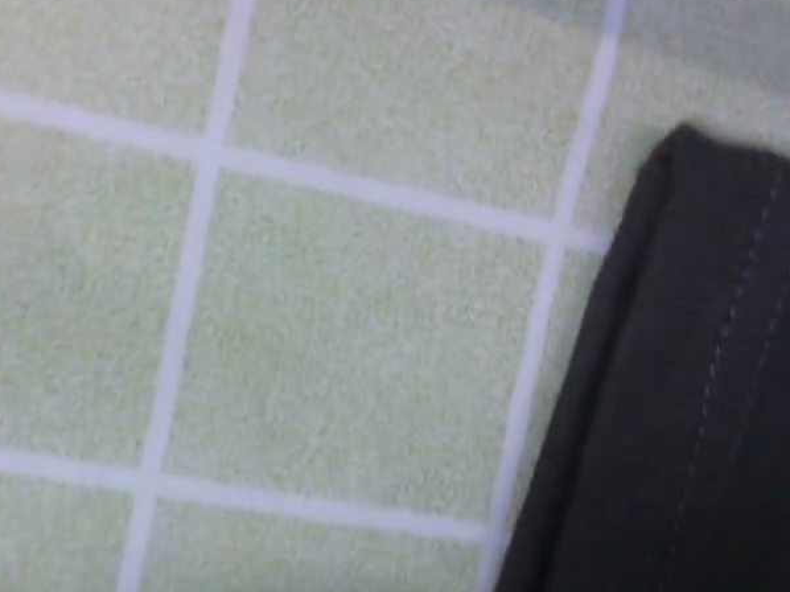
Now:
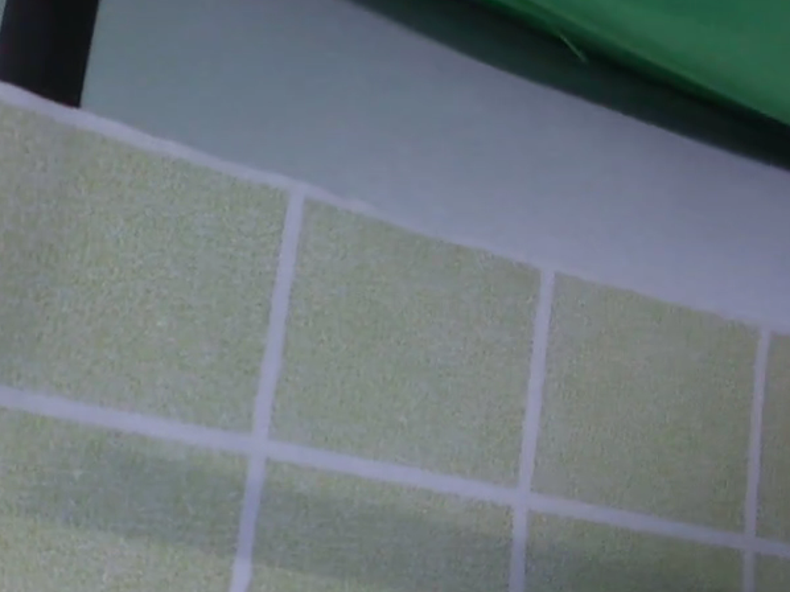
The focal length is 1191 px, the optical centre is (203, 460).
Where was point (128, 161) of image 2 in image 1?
out of view
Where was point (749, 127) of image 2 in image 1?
out of view
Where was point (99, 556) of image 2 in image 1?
[449, 28]
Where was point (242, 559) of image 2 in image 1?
[607, 42]
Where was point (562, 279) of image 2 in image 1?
out of view
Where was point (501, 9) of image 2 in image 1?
out of view
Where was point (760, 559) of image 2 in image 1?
out of view
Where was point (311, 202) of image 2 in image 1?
out of view
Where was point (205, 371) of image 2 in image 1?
out of view
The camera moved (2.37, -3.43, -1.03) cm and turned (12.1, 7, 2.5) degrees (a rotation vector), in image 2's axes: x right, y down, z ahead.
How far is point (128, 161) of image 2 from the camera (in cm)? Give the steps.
Same point in image 1: out of view, so can't triangulate
Estimated depth ~ 16.9 cm
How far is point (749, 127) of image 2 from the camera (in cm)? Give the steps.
Same point in image 1: out of view, so can't triangulate
Estimated depth ~ 21.2 cm
